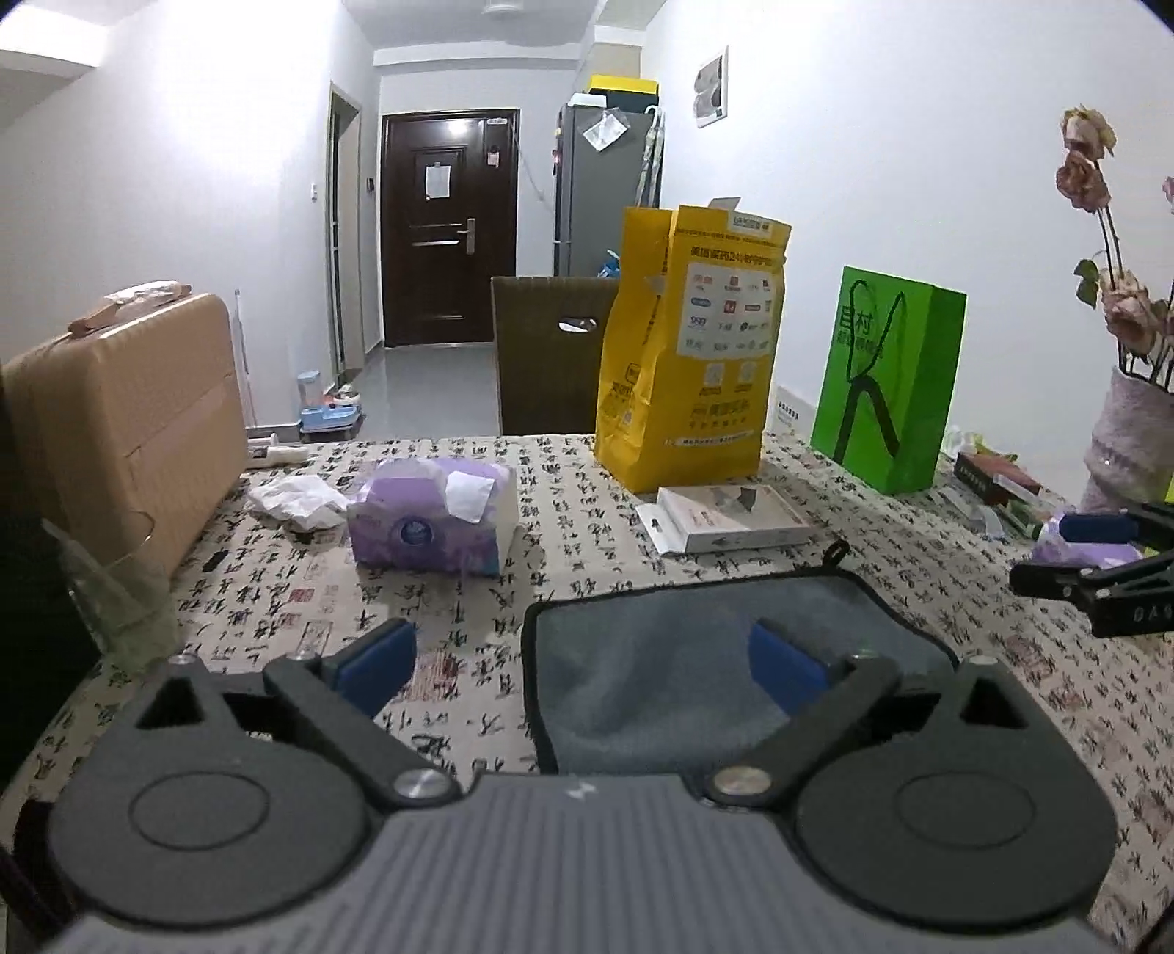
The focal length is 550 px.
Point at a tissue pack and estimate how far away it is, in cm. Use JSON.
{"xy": [434, 516], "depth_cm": 42.6}
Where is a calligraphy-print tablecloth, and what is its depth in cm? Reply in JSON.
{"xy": [588, 513], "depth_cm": 56.3}
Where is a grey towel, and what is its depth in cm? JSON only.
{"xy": [704, 660], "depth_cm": 35.6}
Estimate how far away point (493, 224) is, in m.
4.226
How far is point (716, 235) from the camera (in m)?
0.471
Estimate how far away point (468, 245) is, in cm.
426.9
